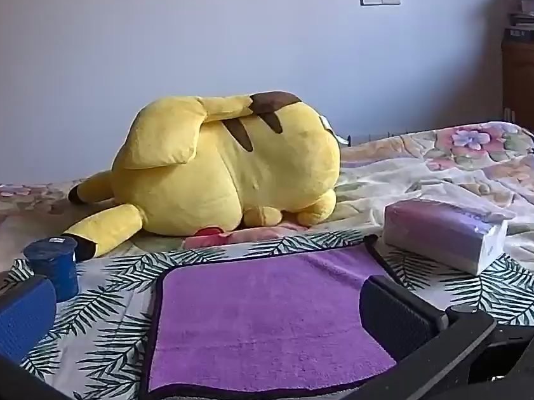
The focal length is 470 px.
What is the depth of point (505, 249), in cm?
56.8
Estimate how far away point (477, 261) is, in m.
0.490
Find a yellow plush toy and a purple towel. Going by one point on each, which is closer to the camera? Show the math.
Yellow plush toy: pixel (197, 164), depth ≈ 73.3 cm
Purple towel: pixel (261, 324), depth ≈ 46.3 cm
Comparison: 46.3 < 73.3
Closer to the camera: purple towel
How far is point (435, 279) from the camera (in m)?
0.506
